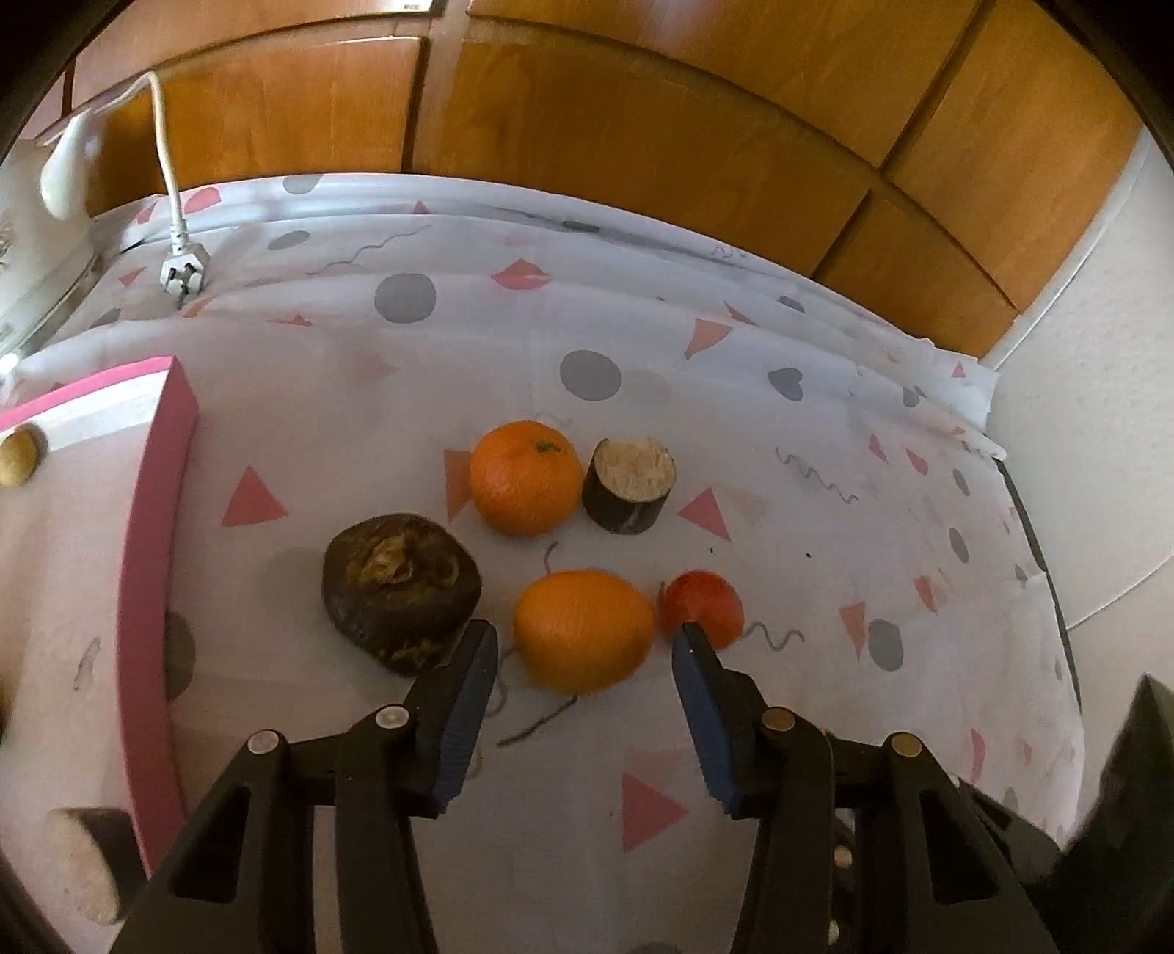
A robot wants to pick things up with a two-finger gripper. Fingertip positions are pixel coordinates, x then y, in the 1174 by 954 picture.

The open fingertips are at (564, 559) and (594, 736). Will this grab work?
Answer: Yes

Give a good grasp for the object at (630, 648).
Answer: [[506, 568], [635, 713]]

